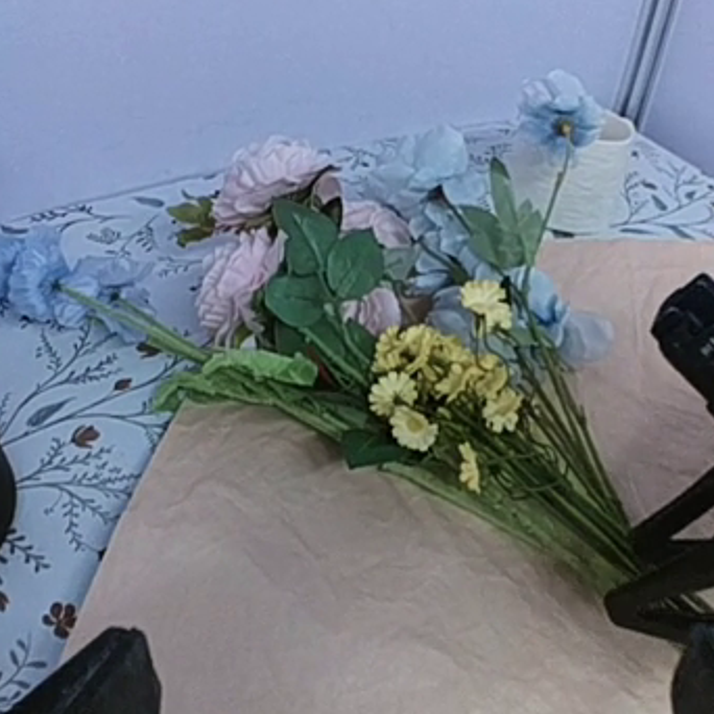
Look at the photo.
Which direction, right or left, in the image should the green leaf at (358, 257) be carried to place it onto the pale blue bloom at (560, 113)?
Answer: right
Is the list [the pale blue bloom at (560, 113), the green leaf at (358, 257)] already sorted by image x from largest to smallest, with x growing rightward?
Answer: yes
If y grows downward from the top of the photo, does the green leaf at (358, 257) have a smaller y than the pale blue bloom at (560, 113)?
Answer: no
